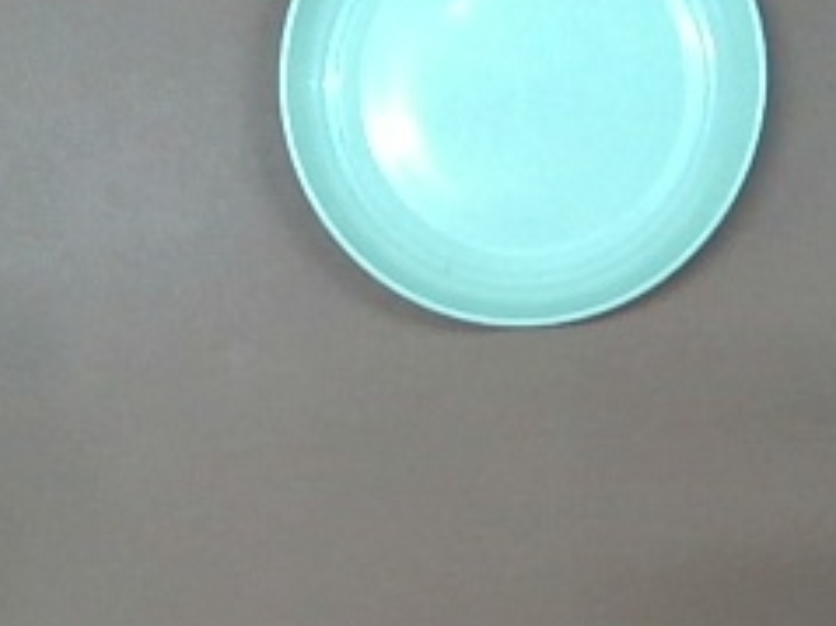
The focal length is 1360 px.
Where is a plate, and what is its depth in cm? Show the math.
Location: (522, 50)
Opposite edges: (281, 76), (764, 76)
Span in pixels = 764 − 281 = 483 px
Real span ≈ 19.8 cm
Depth = focal length × real span ÷ span in pixels = 1360 × 19.8 ÷ 483 = 55.8 cm
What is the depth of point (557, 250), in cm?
58.1
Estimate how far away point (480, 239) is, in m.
0.583
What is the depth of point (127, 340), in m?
0.596
